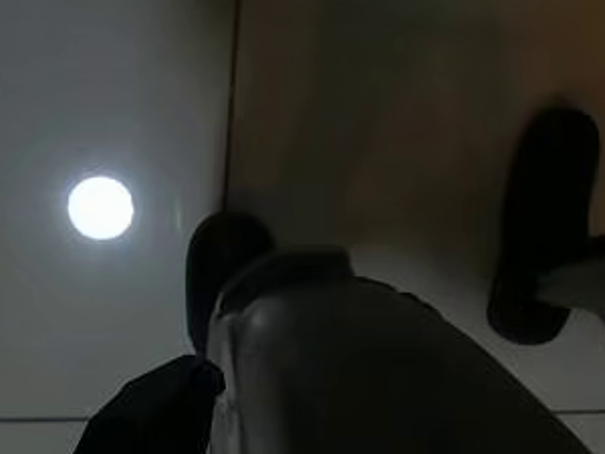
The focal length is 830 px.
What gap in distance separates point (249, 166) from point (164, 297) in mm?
110

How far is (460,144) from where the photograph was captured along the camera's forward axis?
607 millimetres

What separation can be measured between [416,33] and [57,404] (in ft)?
1.193

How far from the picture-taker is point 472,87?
0.601m

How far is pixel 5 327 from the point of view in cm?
57.5

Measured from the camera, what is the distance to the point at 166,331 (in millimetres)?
601

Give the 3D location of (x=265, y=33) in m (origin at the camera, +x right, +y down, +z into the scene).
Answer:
(-0.024, -0.130, 0.570)

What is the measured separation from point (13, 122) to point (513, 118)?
345mm

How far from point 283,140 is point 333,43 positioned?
0.075 m

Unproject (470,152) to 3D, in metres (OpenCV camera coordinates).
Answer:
(0.126, -0.056, 0.609)

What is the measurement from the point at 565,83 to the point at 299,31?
0.674 ft

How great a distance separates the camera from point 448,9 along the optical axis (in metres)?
0.588

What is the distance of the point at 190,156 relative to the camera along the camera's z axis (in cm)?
57.7

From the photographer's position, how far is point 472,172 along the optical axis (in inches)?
24.08

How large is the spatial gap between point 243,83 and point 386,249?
0.157 m

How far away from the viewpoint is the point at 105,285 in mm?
584

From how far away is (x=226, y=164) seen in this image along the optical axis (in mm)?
582

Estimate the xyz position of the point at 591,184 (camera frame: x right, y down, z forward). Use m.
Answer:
(0.220, -0.033, 0.610)
